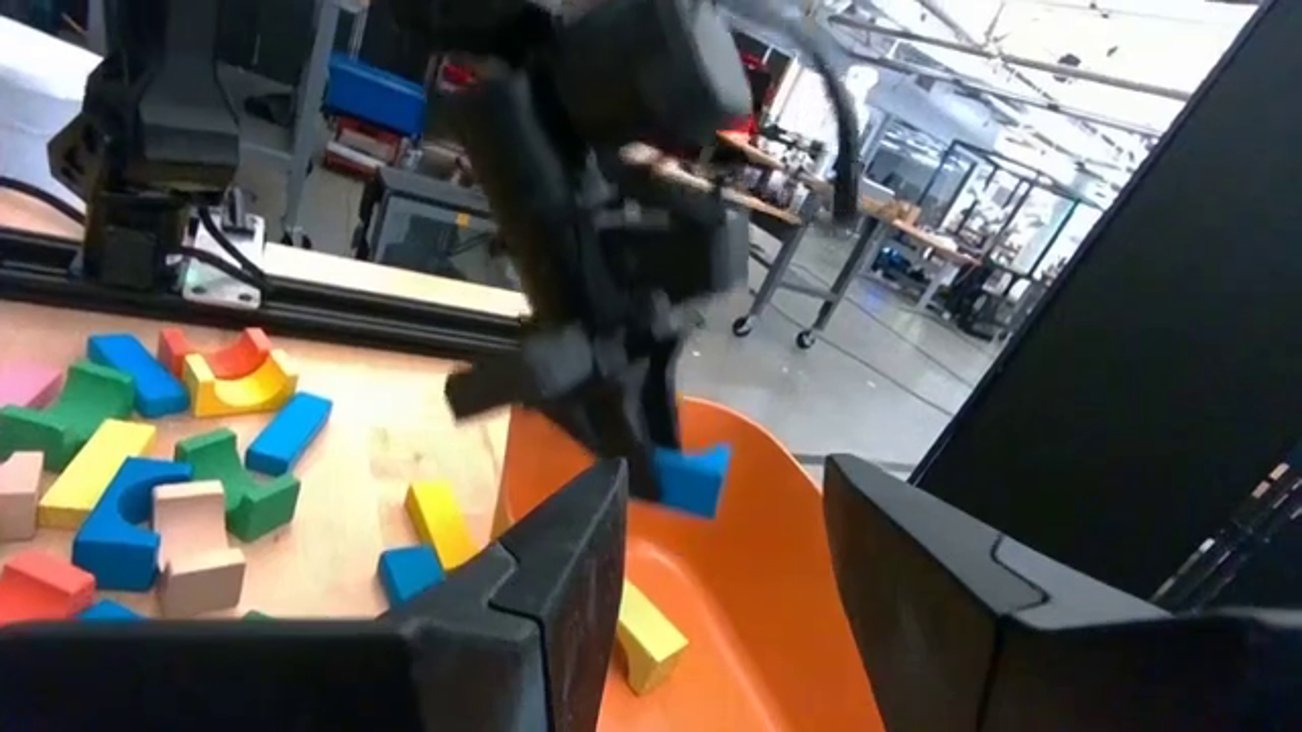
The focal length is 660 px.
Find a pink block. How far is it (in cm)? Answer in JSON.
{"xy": [29, 383], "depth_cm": 35.7}
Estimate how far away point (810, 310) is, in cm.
428.7
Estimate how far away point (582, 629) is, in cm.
7.9
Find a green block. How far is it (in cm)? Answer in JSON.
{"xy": [259, 505], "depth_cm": 34.1}
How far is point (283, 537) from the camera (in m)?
0.356
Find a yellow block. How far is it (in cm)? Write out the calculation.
Pixel: (119, 440)
Endpoints: (47, 525), (135, 423)
Size in pixels = √((135 − 47)² + (525 − 423)²) = 135 px
Actual size ≈ 6.5 cm
Distance = focal length × actual size ÷ size in pixels = 660 × 6.5 ÷ 135 = 31.8 cm
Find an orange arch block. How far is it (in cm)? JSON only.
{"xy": [259, 393], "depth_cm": 43.5}
